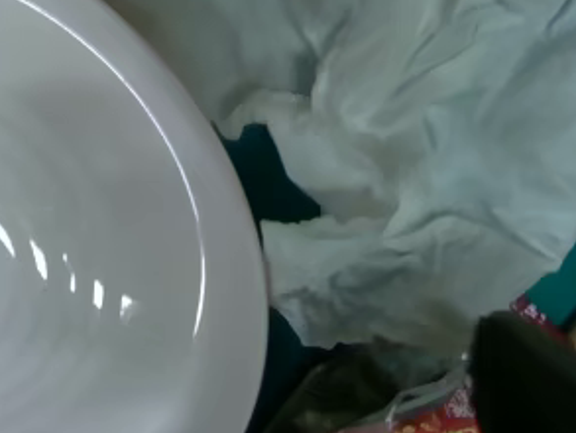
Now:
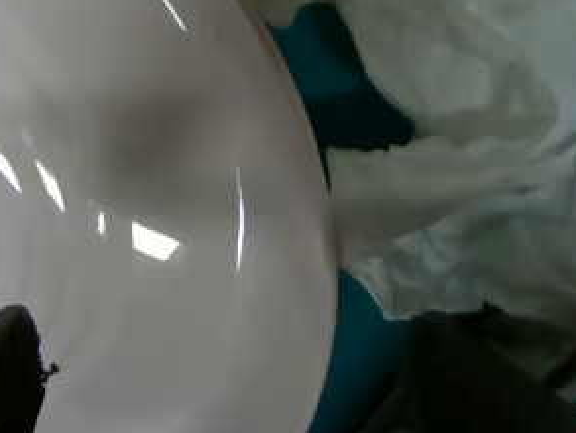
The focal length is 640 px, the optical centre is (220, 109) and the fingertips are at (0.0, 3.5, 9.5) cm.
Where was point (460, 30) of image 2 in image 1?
[344, 147]
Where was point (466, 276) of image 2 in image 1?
[363, 316]
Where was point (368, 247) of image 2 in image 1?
[289, 291]
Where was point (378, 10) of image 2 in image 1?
[293, 132]
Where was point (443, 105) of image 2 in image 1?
[335, 195]
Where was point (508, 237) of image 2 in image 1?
[392, 288]
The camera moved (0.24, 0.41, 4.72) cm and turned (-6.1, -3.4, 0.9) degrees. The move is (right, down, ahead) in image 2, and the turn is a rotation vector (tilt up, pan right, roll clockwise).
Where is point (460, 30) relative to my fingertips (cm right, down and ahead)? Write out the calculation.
Same point in image 1: (344, 147)
Lens distortion: small
With the camera's turn undone = (344, 147) rotated by (6.1, 3.4, -0.9) degrees = (384, 77)
Parallax in x = 384 - 460 = -76 px
Pixels from centre = 384 - 220 = 164 px
Depth = (focal length * move right - pixels from centre * move ahead) / parallax = (640 * 0.24 - 164 * 4.72) / (-76) = (153.6 - 774.08) / (-76) = -620.48 / (-76) = 8.2 cm
Right of the camera = (x - centre x) * depth / focal length = (460 - 220) * 8.2 / 640 = 3.1 cm
Down from the camera = (y - centre y) * depth / focal length = (30 - 109) * 8.2 / 640 = -1.0 cm
Offset = (right, down, depth) - fingertips = (3.1, -1.0, 8.2) - (0.0, 3.5, 9.5) = (3.1, -4.5, -1.3) cm
Between the fingers? no
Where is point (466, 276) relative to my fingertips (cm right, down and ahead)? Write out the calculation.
Same point in image 1: (363, 316)
Lens distortion: small
With the camera's turn undone = (363, 316) rotated by (6.1, 3.4, -0.9) degrees = (402, 243)
Parallax in x = 402 - 466 = -64 px
Pixels from centre = 402 - 220 = 182 px
Depth = (focal length * move right - pixels from centre * move ahead) / parallax = (640 * 0.24 - 182 * 4.72) / (-64) = (153.6 - 859.04) / (-64) = -705.44 / (-64) = 11.0 cm
Right of the camera = (x - centre x) * depth / focal length = (466 - 220) * 11.0 / 640 = 4.2 cm
Down from the camera = (y - centre y) * depth / focal length = (276 - 109) * 11.0 / 640 = 2.9 cm
Offset = (right, down, depth) - fingertips = (4.2, 2.9, 11.0) - (0.0, 3.5, 9.5) = (4.2, -0.6, 1.5) cm
Between the fingers? no
